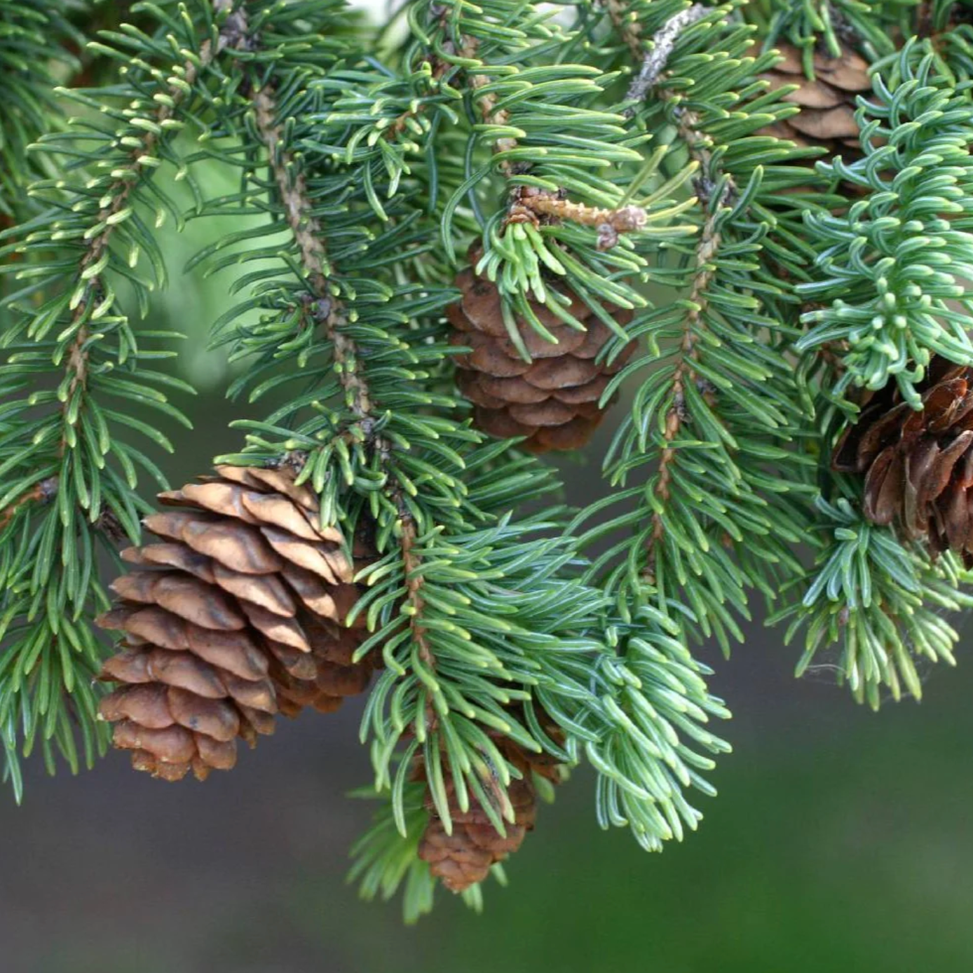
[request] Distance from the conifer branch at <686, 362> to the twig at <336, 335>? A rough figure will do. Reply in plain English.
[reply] Close to 5cm.
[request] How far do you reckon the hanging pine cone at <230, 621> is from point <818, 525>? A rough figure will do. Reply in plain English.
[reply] Best guess: 9cm.
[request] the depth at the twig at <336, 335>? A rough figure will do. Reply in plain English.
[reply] The twig at <336, 335> sits about 24cm away.
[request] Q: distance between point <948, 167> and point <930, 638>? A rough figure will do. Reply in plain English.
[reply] Close to 7cm.
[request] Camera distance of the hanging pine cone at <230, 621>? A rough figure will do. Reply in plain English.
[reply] Estimated at 22cm.
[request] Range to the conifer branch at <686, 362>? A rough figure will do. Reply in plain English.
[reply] 24cm.
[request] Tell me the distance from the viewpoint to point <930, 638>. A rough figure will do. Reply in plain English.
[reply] Its depth is about 25cm.
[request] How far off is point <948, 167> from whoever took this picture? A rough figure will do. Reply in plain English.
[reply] Approximately 22cm.
